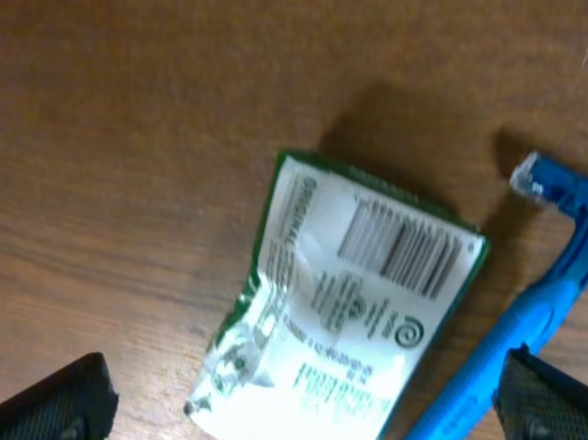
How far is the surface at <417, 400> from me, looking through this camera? Roughly 13.3 cm.
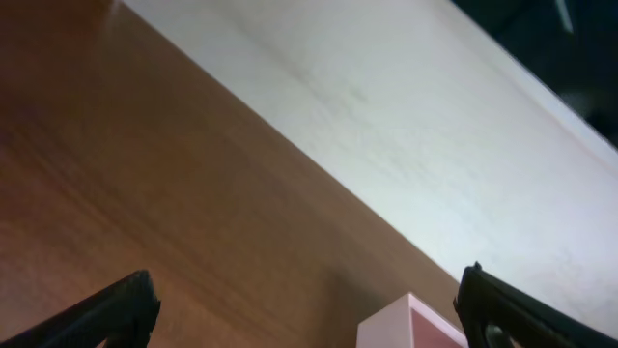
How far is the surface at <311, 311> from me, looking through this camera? Roughly 38.6 cm.
